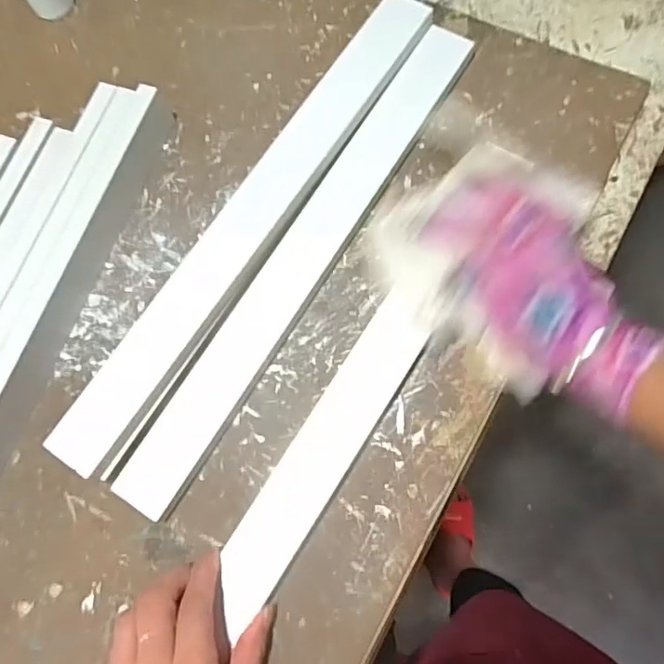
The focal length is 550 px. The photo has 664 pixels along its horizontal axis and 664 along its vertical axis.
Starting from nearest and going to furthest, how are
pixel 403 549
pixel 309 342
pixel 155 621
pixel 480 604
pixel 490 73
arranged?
pixel 155 621 → pixel 403 549 → pixel 309 342 → pixel 490 73 → pixel 480 604

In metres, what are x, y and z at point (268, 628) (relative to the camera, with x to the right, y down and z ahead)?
(-0.040, 0.186, 0.348)

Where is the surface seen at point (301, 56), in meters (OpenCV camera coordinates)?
(-0.026, -0.238, 0.477)

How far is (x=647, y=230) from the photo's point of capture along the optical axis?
146.5 cm

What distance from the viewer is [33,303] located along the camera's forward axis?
1.274 ft

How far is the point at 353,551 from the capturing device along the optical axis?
1.199ft

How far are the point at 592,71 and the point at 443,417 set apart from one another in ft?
1.030

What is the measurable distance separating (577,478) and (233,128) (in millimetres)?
1095

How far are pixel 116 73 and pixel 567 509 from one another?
1.205m

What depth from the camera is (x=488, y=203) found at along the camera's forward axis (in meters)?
0.364

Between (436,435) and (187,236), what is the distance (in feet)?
0.798

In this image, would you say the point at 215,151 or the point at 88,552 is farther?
the point at 215,151

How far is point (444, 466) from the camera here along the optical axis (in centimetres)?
37.4

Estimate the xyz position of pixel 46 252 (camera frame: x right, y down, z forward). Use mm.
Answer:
(-205, -57, 396)

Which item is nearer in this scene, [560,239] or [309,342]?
[560,239]

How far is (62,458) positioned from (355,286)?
0.233 meters

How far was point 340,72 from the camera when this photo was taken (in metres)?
0.431

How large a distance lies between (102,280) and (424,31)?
32.3 centimetres

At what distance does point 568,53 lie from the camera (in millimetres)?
467

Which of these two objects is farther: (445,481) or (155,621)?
(445,481)

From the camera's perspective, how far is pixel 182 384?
0.391 m

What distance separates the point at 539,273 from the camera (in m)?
0.346

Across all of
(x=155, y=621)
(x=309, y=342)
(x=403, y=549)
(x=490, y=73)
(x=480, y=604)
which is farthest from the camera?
(x=480, y=604)
